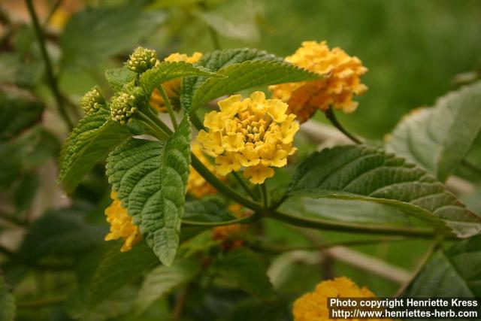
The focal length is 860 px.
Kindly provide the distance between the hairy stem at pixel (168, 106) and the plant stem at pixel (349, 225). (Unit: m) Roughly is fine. 0.09
